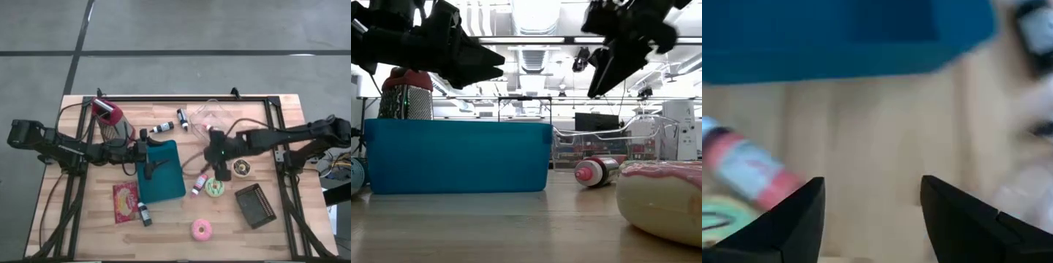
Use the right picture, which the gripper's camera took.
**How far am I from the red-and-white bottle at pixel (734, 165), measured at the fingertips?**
128 mm

